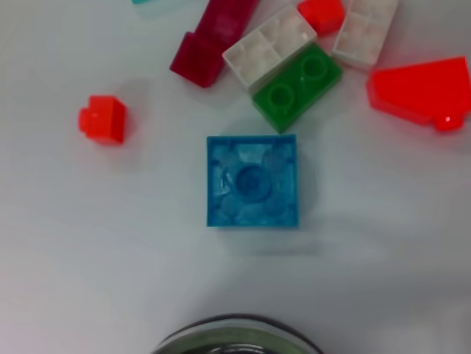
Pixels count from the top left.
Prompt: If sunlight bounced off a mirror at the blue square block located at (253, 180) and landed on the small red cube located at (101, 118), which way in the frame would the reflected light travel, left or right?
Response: Left

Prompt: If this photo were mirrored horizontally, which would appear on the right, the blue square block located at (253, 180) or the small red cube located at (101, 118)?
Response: The small red cube

